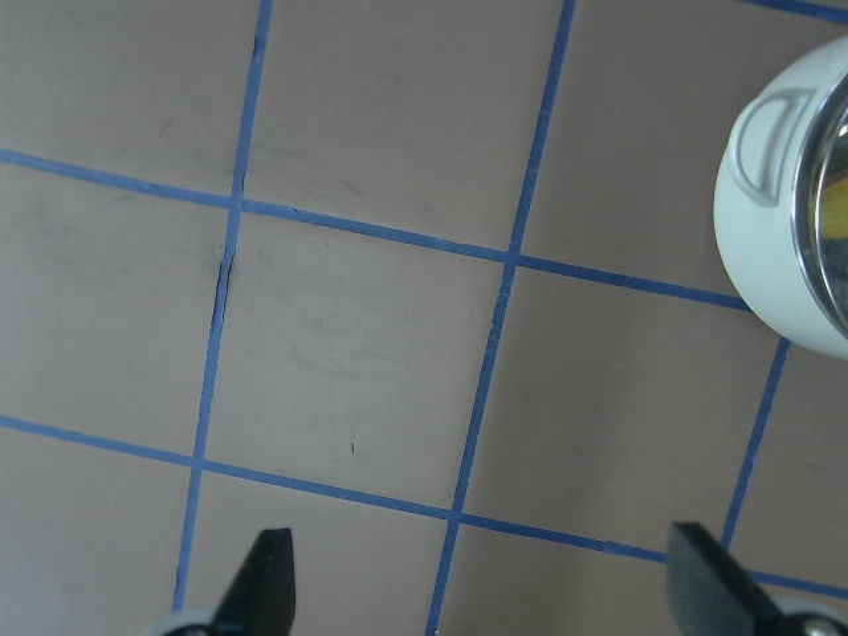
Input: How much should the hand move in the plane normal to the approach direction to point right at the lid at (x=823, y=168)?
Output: 0.228 metres right, 0.127 metres up
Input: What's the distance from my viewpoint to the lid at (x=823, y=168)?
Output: about 0.372 metres
